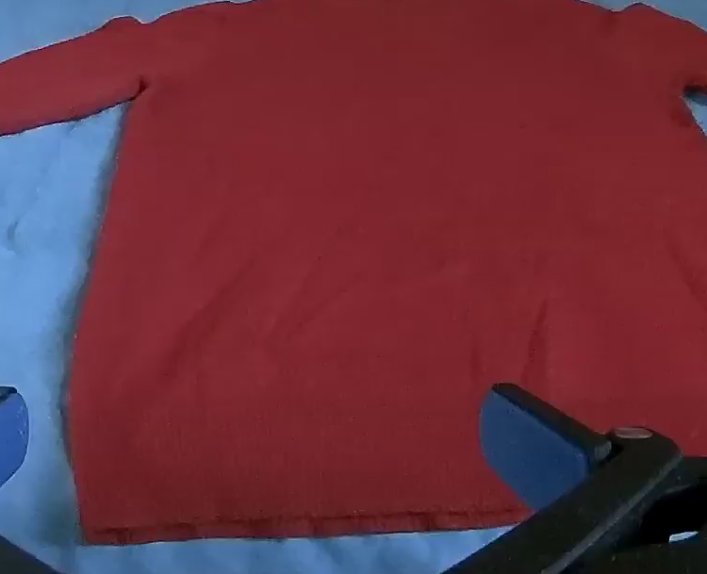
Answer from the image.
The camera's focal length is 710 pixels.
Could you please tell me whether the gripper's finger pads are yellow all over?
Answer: The gripper's finger pads are actually blue, not yellow.
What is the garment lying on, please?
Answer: A light blue cloth surface
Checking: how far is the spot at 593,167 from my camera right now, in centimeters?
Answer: Roughly 47 cm from the viewpoint.
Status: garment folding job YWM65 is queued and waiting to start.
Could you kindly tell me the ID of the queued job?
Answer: YWM65
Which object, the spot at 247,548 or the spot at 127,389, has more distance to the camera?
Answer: The spot at 127,389 is farther.
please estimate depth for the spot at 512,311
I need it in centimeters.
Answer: Depth: 38 cm.
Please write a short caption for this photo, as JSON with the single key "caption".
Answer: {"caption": "A long-sleeved top laid out flat in front of a robot gripper"}
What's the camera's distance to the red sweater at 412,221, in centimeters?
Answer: 43 cm, roughly.
